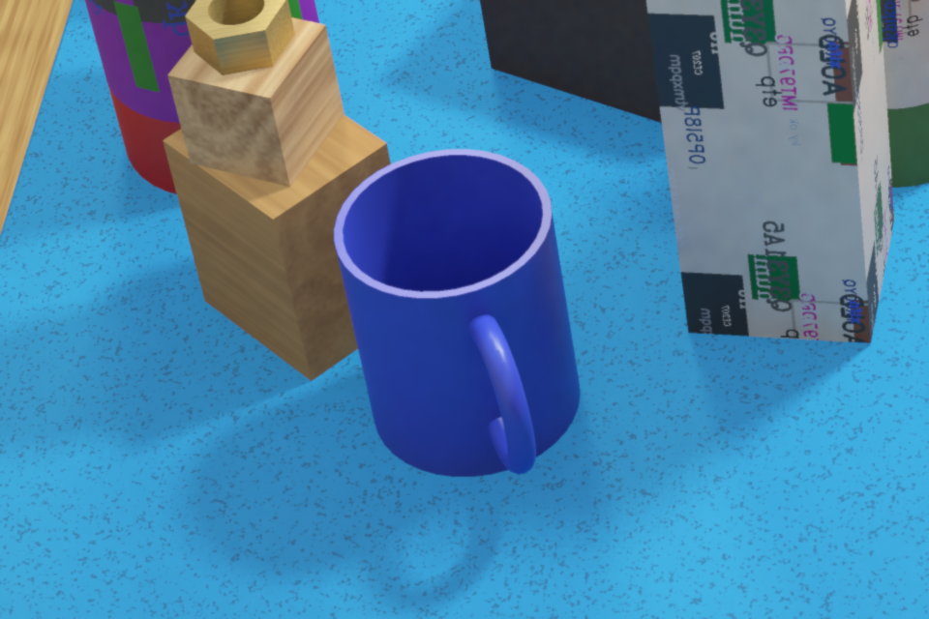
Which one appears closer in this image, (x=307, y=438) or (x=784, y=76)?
(x=784, y=76)

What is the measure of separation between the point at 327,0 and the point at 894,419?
0.350 m

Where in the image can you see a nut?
(240,33)

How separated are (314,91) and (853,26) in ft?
0.658

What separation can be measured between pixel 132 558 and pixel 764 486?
0.747 feet

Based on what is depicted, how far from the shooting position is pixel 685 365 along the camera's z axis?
1.245 metres

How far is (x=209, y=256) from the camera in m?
1.276

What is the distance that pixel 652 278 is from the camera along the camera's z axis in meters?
1.281

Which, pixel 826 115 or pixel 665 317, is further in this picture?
pixel 665 317

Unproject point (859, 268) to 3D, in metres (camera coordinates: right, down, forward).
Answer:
(0.142, -0.015, 1.213)

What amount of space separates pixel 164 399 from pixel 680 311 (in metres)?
0.196

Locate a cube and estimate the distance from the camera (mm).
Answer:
(260, 109), 1198 mm

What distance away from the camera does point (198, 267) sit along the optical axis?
4.235 feet

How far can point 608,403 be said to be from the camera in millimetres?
1236

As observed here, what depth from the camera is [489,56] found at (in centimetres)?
138.9

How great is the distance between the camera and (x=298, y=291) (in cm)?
123.6

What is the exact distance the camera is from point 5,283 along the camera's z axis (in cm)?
132.8

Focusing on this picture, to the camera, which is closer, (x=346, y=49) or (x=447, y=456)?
(x=447, y=456)

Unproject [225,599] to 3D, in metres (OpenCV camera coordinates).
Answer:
(-0.084, 0.102, 1.191)
